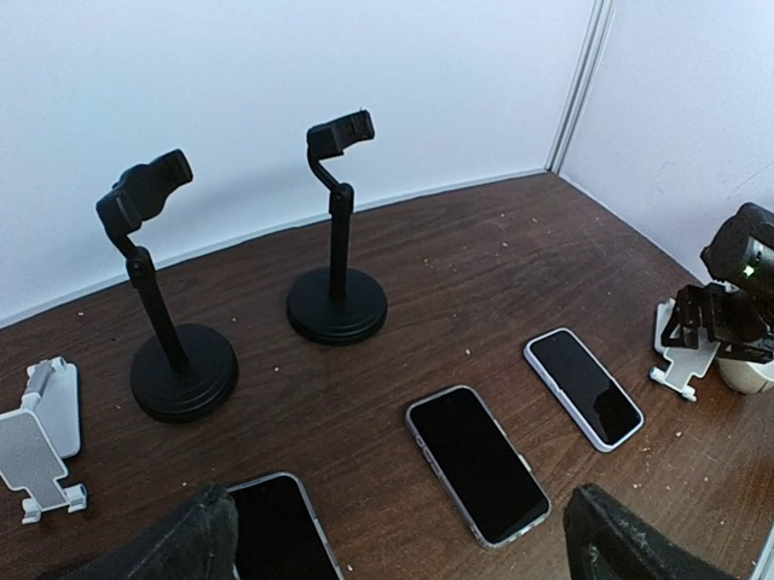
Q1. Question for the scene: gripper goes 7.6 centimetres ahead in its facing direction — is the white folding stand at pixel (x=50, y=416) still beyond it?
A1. yes

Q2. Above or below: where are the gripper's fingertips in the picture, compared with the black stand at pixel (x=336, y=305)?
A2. below

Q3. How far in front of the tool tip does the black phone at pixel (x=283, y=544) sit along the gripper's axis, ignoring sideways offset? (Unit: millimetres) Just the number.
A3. 98

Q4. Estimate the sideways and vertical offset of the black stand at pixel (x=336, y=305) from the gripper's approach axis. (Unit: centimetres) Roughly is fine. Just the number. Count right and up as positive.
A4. [-7, -10]

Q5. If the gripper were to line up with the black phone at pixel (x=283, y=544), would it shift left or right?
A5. left

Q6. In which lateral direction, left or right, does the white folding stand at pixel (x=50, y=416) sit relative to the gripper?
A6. left

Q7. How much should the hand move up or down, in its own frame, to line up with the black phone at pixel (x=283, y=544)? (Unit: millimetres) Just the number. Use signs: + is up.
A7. -185

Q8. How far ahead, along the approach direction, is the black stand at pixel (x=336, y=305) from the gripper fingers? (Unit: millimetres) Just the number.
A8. 331

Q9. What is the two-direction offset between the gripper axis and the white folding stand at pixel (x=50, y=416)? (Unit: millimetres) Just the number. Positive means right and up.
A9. [-343, -134]

